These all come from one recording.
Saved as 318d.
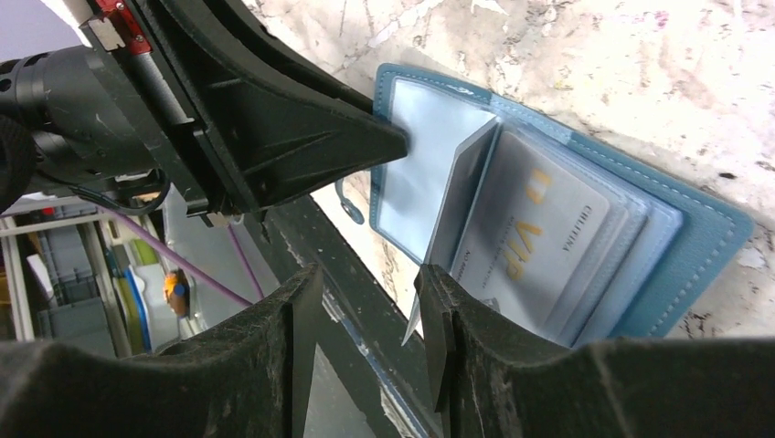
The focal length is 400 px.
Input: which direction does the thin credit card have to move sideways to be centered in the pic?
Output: Left.
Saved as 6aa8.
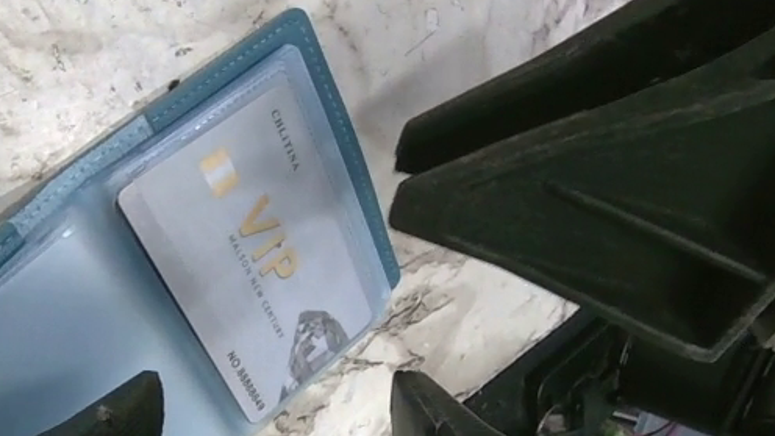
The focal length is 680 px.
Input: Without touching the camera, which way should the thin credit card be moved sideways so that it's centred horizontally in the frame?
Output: Right.
